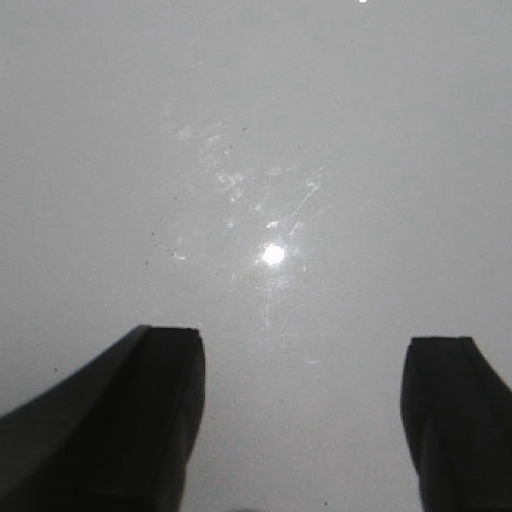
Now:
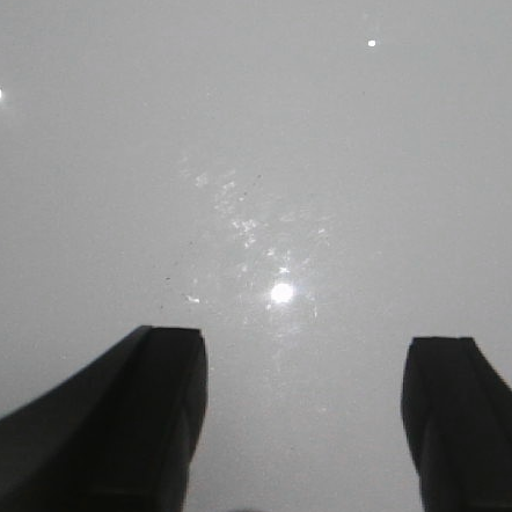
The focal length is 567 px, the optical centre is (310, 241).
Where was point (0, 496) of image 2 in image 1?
on the gripper
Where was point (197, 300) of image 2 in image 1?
[183, 258]
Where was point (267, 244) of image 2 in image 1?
[254, 199]
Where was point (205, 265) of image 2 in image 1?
[191, 220]
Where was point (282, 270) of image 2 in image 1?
[269, 224]
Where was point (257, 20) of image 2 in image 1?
out of view
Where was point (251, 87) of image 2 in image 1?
[236, 36]
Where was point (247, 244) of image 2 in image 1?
[233, 199]
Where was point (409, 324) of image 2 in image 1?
[399, 277]
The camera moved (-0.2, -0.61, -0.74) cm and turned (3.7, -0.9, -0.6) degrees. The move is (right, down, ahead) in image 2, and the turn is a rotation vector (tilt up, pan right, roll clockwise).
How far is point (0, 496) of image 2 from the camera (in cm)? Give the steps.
Match in image 1: it moves with the camera, so can't triangulate
Depth by eye ≈ 6.3 cm
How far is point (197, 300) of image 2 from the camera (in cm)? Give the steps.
Match in image 1: (183, 258)
Lens distortion: small
Corrected for the turn = (183, 258) rotated by (-3.7, 0.9, 0.6) degrees = (191, 293)
Disparity in y = 293 - 300 = -7 px, too small to triangulate
Depth by eye ≈ 35.2 cm
